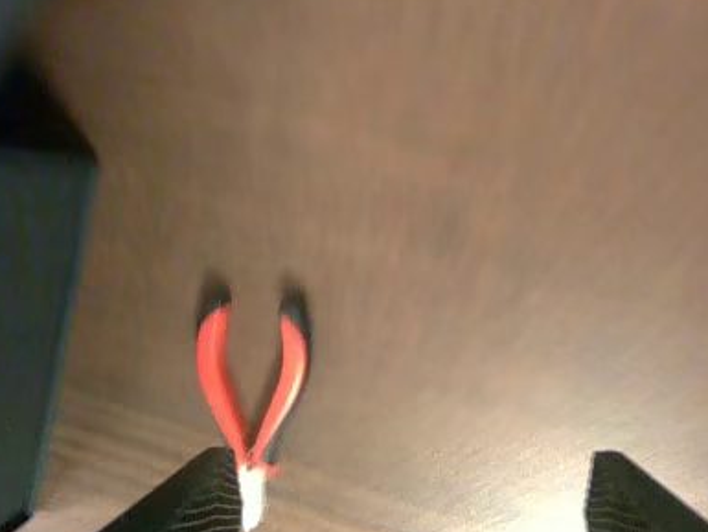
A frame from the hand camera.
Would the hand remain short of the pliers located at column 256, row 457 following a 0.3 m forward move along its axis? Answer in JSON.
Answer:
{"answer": false}
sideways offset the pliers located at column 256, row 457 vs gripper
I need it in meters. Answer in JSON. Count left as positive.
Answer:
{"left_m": 0.073}
